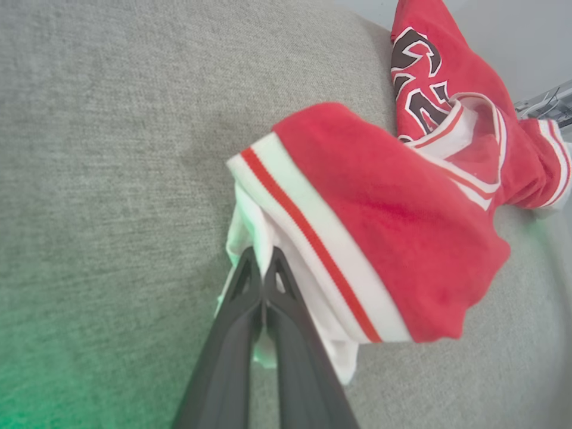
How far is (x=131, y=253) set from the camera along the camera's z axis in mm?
94

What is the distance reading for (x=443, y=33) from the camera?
0.818 ft

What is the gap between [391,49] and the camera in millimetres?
249

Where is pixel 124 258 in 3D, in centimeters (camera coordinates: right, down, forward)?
(-5.3, 1.4, 9.3)

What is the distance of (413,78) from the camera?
9.30 inches

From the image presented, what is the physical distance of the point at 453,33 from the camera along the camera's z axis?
256mm

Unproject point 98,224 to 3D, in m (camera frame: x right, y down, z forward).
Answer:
(-0.061, 0.003, 0.091)

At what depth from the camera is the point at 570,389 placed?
0.279 metres

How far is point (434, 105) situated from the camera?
232 millimetres

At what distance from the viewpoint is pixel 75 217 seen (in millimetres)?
88

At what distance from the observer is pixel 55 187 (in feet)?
0.283

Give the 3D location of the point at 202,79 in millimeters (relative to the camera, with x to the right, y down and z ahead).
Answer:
(-38, -61, 128)
